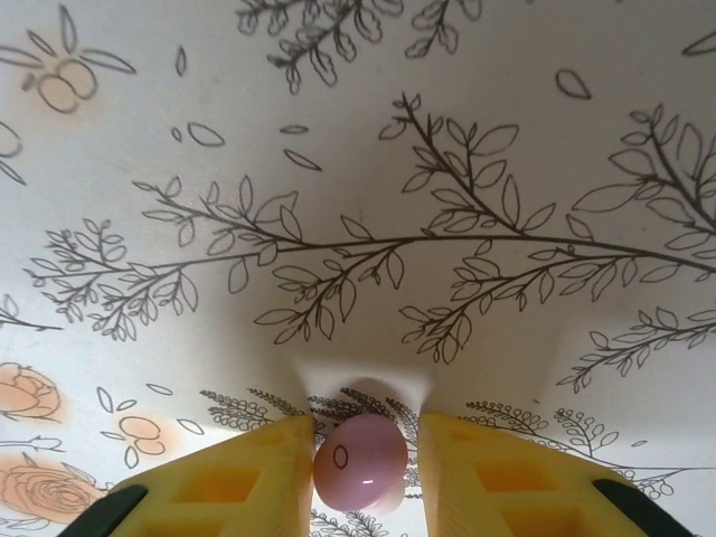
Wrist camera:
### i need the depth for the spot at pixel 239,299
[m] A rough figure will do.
0.08 m

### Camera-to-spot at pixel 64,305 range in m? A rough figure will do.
0.08 m

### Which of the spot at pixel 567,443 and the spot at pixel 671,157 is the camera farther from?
the spot at pixel 567,443

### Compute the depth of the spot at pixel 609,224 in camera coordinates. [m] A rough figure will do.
0.07 m

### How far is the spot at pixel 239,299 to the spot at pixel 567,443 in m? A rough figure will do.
0.08 m

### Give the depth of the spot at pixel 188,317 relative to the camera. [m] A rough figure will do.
0.08 m

